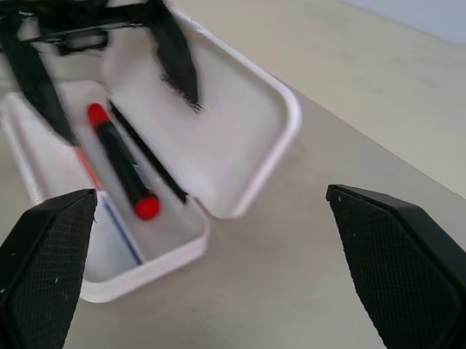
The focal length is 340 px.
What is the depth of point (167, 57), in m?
0.219
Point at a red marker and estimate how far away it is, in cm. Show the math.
Position in the image: (145, 203)
Edges: (112, 166), (132, 156)
Size in the image = √((132 - 112)² + (166 - 156)²) = 22 px
Actual size ≈ 1.6 cm
Distance from the camera = focal length · actual size / size in the image = 340 · 1.6 / 22 = 24.7 cm
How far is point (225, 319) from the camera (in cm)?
18.5
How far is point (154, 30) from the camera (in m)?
0.224
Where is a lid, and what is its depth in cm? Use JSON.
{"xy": [201, 138], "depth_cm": 23.6}
